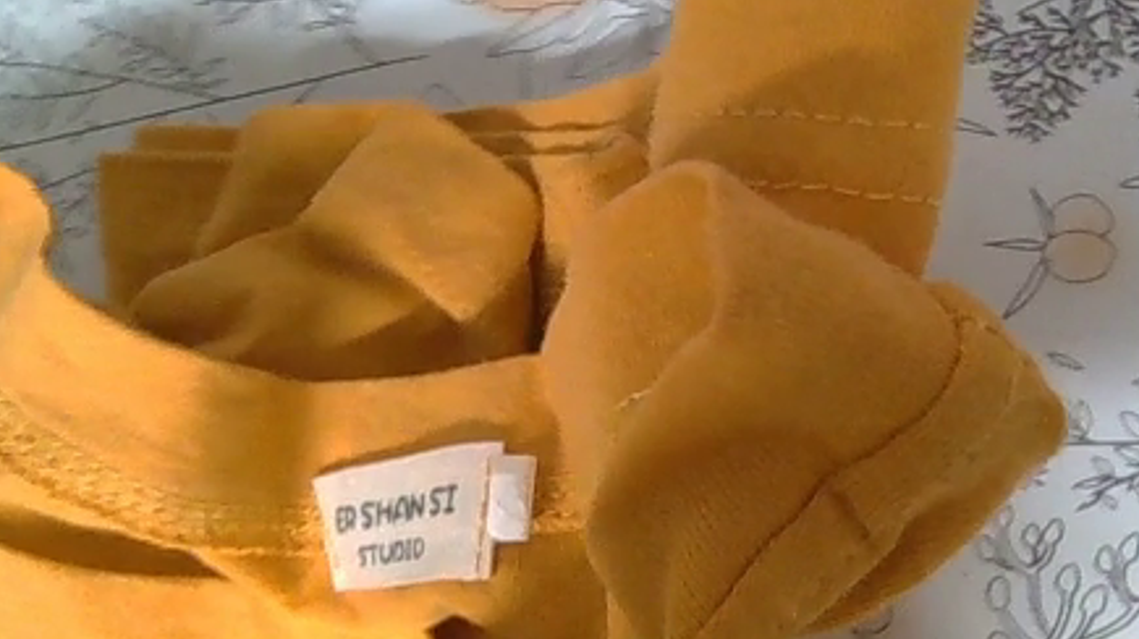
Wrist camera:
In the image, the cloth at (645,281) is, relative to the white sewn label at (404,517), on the right.
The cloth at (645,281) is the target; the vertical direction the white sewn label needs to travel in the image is up.
